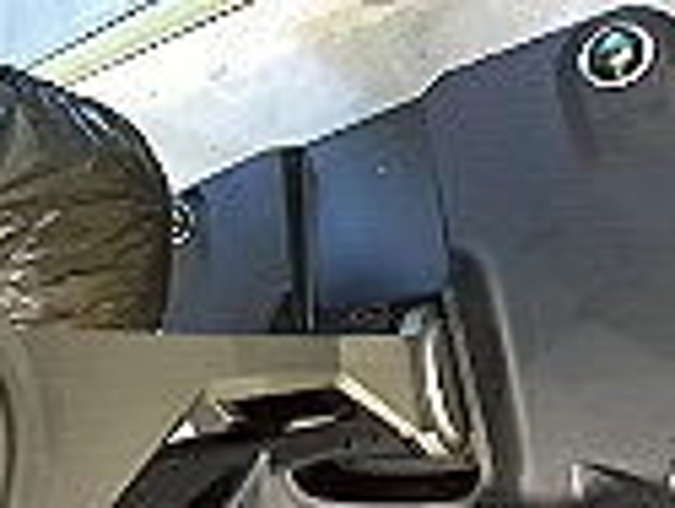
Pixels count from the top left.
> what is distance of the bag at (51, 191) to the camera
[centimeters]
The camera is 28.4 cm from the bag at (51, 191).
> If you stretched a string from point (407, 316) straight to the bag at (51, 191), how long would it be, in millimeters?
Looks like 276 mm.
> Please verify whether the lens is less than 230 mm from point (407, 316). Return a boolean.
false
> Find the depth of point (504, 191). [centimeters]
Approximately 44.6 cm.
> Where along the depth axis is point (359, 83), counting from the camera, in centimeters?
I'd say 82.2 cm.
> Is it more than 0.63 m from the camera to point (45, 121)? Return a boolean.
false
